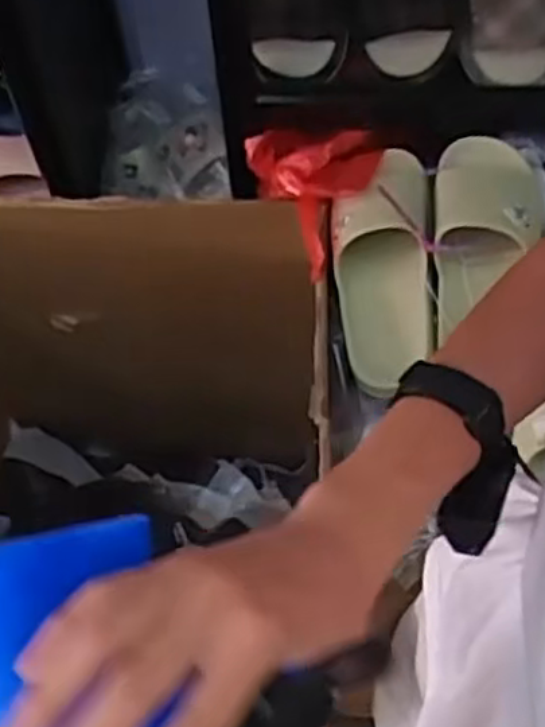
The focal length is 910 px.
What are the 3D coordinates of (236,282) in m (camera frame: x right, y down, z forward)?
(-0.040, -0.093, 1.063)

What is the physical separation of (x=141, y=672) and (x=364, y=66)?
2.185ft

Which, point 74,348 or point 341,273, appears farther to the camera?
point 74,348

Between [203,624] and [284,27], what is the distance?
62.4 centimetres

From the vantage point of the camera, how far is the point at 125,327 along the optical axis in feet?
3.932

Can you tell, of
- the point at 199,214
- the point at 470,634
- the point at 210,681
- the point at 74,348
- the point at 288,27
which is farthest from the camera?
the point at 74,348

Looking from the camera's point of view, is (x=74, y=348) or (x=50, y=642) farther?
(x=74, y=348)

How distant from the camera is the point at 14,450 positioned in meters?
1.445

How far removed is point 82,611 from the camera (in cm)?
36.0

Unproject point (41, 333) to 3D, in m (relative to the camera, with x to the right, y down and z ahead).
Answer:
(-0.299, -0.039, 1.232)

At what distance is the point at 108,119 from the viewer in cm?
126.8

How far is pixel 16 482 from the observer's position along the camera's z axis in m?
1.347

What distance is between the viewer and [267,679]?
1.163 feet

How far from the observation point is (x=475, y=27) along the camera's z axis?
830 mm

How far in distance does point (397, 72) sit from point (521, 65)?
11.8cm

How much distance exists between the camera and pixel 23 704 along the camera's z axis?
1.136 feet

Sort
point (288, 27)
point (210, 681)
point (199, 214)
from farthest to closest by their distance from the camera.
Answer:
point (199, 214) > point (288, 27) > point (210, 681)

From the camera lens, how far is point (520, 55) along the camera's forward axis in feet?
2.769

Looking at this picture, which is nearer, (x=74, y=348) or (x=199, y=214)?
(x=199, y=214)

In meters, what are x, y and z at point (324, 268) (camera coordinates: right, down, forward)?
(0.050, -0.088, 0.852)

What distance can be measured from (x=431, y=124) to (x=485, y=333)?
43.2cm

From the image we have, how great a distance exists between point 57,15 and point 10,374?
0.524m

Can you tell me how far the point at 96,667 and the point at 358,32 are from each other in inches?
26.08
